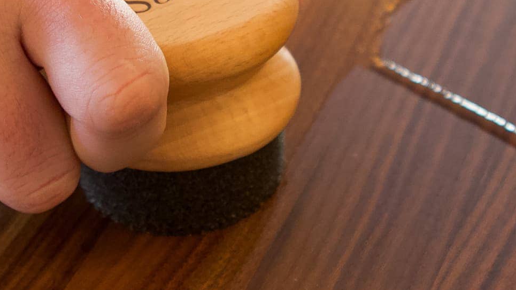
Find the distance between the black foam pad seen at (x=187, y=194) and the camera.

About 33.3 centimetres.

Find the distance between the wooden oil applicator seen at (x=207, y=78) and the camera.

About 31.5 centimetres.

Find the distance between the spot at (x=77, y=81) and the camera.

About 30.6 centimetres.

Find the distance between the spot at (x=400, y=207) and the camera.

About 34.0 centimetres.

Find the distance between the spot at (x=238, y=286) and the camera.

About 32.8 centimetres.

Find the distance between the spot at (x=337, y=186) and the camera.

About 34.7 centimetres.

